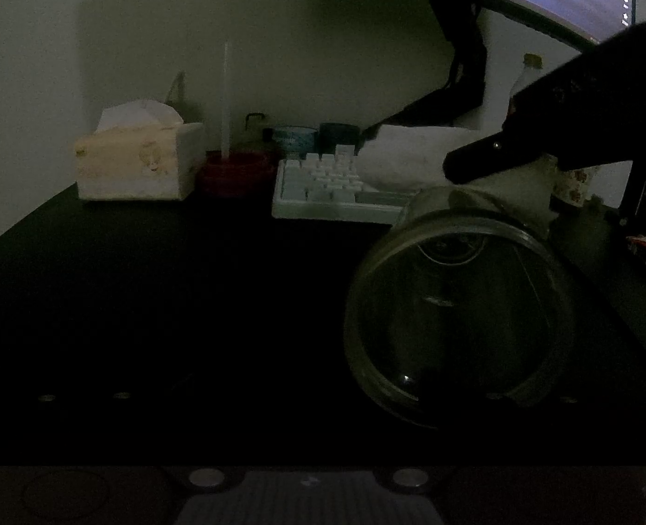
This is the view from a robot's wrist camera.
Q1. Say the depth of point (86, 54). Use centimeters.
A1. 42.8 centimeters

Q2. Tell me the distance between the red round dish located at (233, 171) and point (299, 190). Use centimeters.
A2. 8.1 centimeters

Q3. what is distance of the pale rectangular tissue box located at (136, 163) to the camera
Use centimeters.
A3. 31.6 centimeters

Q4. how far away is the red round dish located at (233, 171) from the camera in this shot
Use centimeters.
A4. 35.0 centimeters

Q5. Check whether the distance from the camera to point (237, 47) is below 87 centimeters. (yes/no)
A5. yes

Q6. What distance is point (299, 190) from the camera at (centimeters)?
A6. 32.4 centimeters

